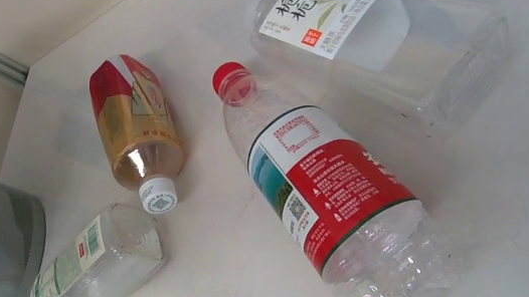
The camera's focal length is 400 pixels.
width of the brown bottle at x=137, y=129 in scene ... 3 inches
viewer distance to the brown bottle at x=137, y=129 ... 14 inches
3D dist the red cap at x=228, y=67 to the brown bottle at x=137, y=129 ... 4 inches
